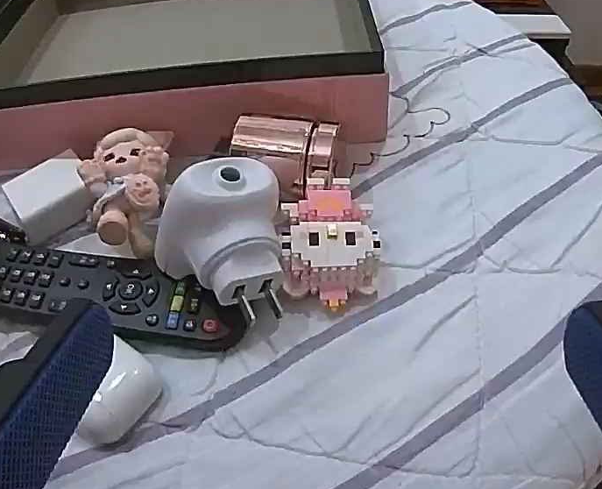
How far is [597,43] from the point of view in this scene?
4.487 feet

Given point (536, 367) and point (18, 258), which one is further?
point (18, 258)

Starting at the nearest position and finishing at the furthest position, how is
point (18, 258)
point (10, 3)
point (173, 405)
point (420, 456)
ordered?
point (420, 456) → point (173, 405) → point (18, 258) → point (10, 3)

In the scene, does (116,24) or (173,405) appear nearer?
(173,405)

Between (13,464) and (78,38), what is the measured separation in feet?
1.39

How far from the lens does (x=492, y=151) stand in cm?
29.4

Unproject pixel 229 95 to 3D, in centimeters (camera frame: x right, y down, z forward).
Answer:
(-3.9, -7.9, 28.1)

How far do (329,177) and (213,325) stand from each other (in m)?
0.09

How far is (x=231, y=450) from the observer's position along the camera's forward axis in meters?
0.20

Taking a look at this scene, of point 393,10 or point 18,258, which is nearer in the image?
point 18,258

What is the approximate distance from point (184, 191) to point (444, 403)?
13.4 centimetres

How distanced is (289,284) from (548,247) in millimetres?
127

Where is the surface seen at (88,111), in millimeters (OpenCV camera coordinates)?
(-121, -71, 284)

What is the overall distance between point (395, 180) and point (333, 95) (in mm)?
57

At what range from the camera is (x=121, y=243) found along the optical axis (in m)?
0.25

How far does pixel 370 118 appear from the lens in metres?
0.30

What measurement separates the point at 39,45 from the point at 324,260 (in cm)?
34.7

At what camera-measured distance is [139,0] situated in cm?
44.5

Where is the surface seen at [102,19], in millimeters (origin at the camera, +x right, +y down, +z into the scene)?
(-182, -193, 430)

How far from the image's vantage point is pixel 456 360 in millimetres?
216

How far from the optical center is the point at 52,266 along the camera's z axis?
0.25m

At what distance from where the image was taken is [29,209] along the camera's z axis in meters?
0.26

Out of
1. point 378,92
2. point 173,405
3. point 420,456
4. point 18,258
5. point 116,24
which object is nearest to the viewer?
point 420,456
